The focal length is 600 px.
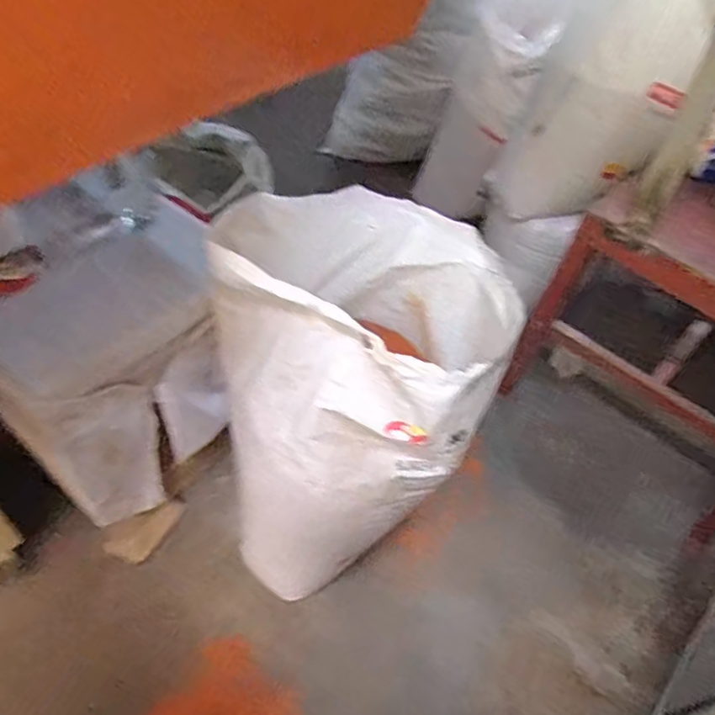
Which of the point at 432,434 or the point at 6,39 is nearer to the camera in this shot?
the point at 6,39

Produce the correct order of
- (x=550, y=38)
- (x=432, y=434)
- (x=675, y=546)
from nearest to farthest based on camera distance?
(x=432, y=434) → (x=675, y=546) → (x=550, y=38)

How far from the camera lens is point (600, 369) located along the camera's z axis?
1282mm

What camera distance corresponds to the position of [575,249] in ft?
3.605

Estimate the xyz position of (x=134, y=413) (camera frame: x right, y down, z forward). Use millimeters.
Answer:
(-347, 87, 926)

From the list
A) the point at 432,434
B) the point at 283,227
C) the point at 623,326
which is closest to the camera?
the point at 432,434

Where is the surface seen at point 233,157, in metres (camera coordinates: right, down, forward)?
(-0.347, -0.559, 1.667)

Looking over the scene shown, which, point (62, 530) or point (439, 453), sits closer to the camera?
point (439, 453)

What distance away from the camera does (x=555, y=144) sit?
1274 millimetres

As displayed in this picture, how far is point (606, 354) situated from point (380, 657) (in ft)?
2.469

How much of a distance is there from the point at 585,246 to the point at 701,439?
484 mm

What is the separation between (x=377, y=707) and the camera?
100.3 centimetres

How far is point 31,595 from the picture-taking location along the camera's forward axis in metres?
1.049

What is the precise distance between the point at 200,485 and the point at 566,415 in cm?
81.1

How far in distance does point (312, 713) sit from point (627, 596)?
62.7cm

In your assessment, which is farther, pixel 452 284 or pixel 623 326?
pixel 623 326

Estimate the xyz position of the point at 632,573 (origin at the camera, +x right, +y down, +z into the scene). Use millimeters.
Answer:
(541, 425, 1174)

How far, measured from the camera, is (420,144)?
1.804 m

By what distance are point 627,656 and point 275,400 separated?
802 mm

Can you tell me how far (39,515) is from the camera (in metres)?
1.056

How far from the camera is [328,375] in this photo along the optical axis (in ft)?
2.450

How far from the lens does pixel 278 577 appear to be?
1051 mm

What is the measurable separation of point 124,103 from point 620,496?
1.190m
